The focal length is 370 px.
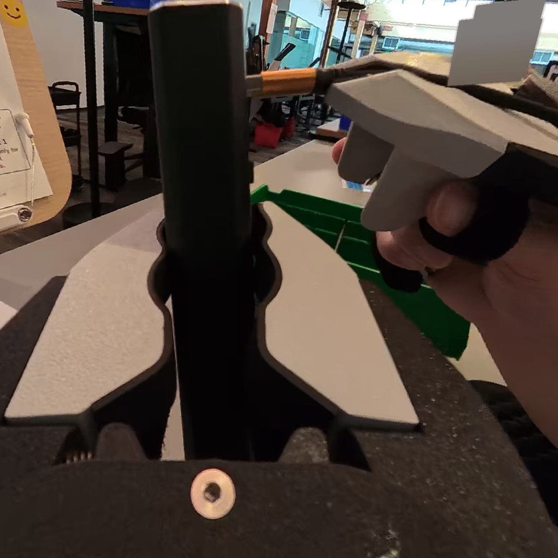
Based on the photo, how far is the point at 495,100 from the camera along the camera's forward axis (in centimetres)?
13.8

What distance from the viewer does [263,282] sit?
0.107 m

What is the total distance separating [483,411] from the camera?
0.074 m

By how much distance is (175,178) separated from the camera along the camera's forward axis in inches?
3.57

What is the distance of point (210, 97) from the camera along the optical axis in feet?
0.281

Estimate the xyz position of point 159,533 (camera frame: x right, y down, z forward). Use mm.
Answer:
(-15, 31, 48)

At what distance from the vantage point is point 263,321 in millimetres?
83

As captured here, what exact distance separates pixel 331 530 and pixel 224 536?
13mm

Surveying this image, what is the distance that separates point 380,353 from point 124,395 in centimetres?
5.0

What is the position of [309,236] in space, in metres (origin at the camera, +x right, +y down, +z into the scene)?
(0.008, -0.014, 0.112)

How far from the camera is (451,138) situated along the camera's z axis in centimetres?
12.0

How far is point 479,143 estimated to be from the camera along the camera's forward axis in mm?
120

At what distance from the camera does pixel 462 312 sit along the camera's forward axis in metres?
0.228

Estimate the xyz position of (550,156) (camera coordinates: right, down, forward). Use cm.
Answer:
(8.1, -3.9, 12.5)
